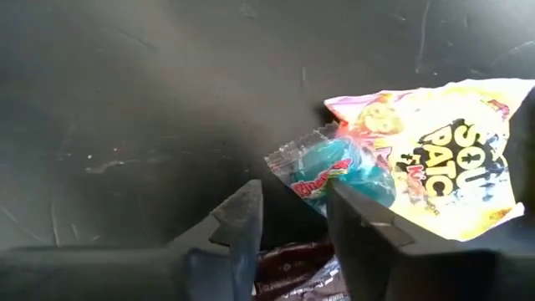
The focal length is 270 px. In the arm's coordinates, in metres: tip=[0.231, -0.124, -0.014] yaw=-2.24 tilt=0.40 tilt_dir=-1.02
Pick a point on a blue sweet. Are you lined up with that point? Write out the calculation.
Blue sweet: at (339, 170)
Spot straight below the gripper: (292, 196)
Gap right in the picture ≈ 0.015 m
Gap up in the picture ≈ 0.010 m
Picture right, in the arm's axes = (cos(yaw), sin(yaw)) = (cos(-2.24), sin(-2.24)) = (-0.620, -0.784)
Picture up, in the arm's axes = (-sin(yaw), cos(yaw)) = (0.784, -0.620)
Move = gap right · picture right + gap up · picture up = 0.015 · (-0.620, -0.784) + 0.010 · (0.784, -0.620) = (-0.001, -0.018) m
Target = tip + move = (0.231, -0.124) + (-0.001, -0.018) = (0.230, -0.142) m
Distance to move = √((-0.001)² + (-0.018)²) = 0.018 m
Lined up (within 0.02 m)? 0.018 < 0.02, so yes
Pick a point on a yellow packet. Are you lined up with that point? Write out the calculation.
Yellow packet: at (442, 159)
Spot straight below the gripper: (292, 196)
Gap right in the picture ≈ 0.056 m
Gap up in the picture ≈ 0.015 m
Picture right, in the arm's axes = (cos(yaw), sin(yaw)) = (cos(-2.24), sin(-2.24)) = (-0.620, -0.784)
Picture up, in the arm's axes = (-sin(yaw), cos(yaw)) = (0.784, -0.620)
Move = gap right · picture right + gap up · picture up = 0.056 · (-0.620, -0.784) + 0.015 · (0.784, -0.620) = (-0.023, -0.053) m
Target = tip + move = (0.231, -0.124) + (-0.023, -0.053) = (0.208, -0.177) m
Distance to move = √((-0.023)² + (-0.053)²) = 0.058 m
Lined up (within 0.02 m)? 0.058 ≥ 0.02, so no
